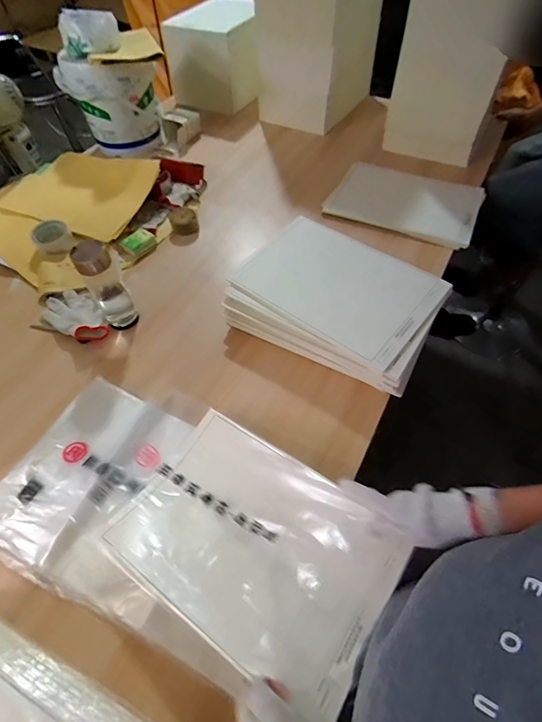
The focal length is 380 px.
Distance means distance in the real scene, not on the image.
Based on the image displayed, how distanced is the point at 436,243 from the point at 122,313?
2.435ft

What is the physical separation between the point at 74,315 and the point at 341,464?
2.092ft

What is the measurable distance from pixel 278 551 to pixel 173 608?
0.480 ft

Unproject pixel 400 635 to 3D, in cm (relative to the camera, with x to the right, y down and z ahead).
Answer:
(9.5, 20.0, 27.6)

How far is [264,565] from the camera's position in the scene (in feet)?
1.62

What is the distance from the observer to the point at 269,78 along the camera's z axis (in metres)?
1.16

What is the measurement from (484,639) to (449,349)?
1.47m

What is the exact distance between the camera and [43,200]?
1.01 m

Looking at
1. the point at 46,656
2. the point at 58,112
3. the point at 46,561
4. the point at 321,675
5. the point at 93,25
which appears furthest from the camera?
the point at 58,112

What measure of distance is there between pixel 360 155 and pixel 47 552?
1246 millimetres

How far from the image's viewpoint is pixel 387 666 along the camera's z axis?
0.867ft

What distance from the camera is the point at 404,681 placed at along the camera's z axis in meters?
0.25

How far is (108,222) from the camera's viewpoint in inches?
37.37

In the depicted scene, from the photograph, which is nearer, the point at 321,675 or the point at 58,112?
the point at 321,675

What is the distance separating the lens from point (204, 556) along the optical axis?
518 mm

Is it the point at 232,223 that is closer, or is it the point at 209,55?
the point at 232,223

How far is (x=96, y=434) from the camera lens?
67.3cm

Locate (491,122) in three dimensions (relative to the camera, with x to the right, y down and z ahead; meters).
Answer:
(0.564, -0.609, 0.966)

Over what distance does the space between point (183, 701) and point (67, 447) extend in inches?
16.23

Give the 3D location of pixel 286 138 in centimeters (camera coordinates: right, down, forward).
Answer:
(5.2, -73.9, 125.7)

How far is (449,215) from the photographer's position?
91.9 cm

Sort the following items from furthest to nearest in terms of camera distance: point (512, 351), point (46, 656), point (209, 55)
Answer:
point (512, 351) > point (209, 55) > point (46, 656)

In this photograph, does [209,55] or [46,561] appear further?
[209,55]
